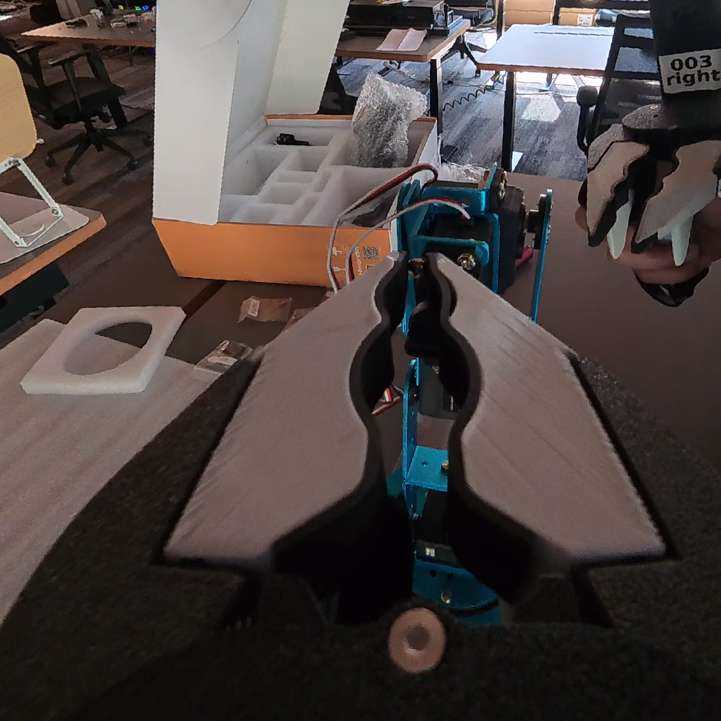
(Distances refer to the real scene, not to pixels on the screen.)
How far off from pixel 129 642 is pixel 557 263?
2.065 feet

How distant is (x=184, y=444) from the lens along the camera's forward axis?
0.084 metres

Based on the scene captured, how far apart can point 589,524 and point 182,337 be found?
1.903ft

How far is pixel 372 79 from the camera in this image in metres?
0.734

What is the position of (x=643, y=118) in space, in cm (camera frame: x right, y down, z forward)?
(19.0, -16.1, 30.4)

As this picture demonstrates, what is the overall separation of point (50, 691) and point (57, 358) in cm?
58.2

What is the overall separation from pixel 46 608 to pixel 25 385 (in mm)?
562

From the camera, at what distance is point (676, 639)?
5.5 centimetres

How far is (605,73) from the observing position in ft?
6.349

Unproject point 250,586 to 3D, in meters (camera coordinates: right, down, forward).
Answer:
(-0.012, 0.026, 0.066)

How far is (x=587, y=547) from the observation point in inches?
2.51

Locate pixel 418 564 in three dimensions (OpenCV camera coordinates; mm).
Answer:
(38, 115, 308)

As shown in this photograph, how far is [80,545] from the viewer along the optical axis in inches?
2.84

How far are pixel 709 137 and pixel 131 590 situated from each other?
351mm

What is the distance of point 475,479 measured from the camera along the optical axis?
0.073m

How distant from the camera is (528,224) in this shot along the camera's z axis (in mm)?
186

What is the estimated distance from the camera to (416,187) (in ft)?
0.576
